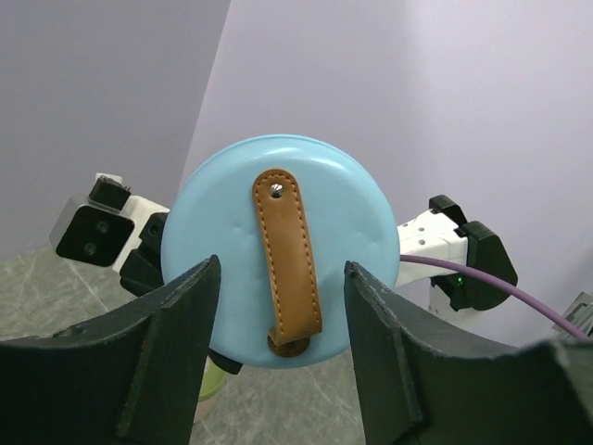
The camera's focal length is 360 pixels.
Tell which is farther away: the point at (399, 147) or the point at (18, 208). The point at (399, 147)
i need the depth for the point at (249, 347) 16.1 cm
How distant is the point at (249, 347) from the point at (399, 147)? 70.9 cm
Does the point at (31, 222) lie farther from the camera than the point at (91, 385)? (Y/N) Y
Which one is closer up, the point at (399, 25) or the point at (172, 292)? The point at (172, 292)
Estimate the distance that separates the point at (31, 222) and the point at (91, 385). 75.8 cm
